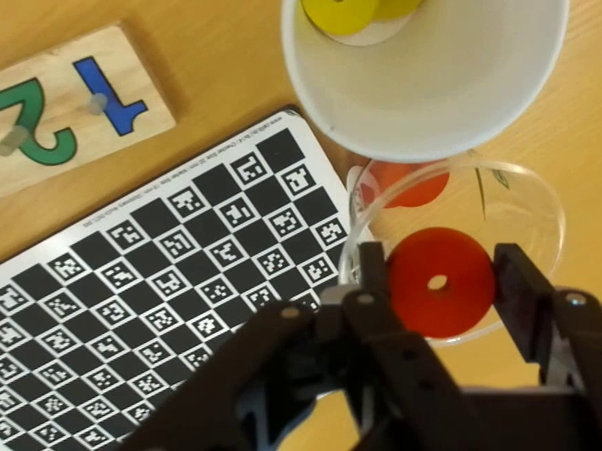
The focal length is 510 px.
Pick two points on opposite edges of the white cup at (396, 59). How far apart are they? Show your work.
True span ≈ 8.9 cm
Edges: (284, 59), (557, 59)
Apparent span = 557 − 284 = 273 px
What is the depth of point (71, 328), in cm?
30.7
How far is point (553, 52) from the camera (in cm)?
16.4
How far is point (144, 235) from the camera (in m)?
0.285
